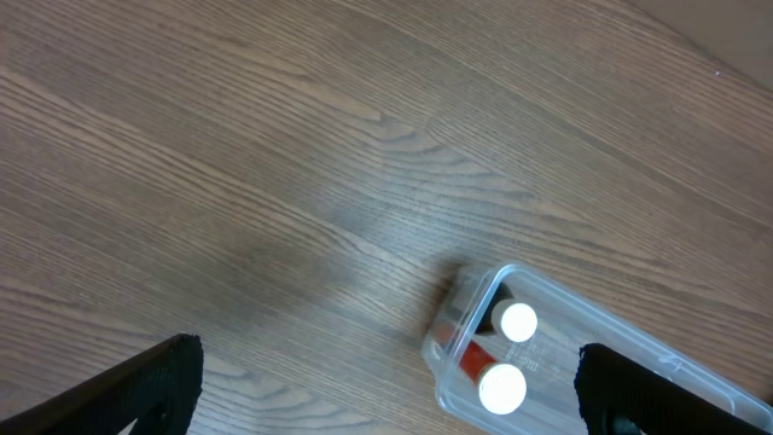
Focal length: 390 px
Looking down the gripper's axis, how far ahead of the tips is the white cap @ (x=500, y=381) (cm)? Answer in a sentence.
To be level with the white cap @ (x=500, y=381), the gripper must still advance 12.2 cm.
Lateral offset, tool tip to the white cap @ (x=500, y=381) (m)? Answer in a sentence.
Lining my fingers up with the white cap @ (x=500, y=381) takes a sideways move of 0.077 m to the right.
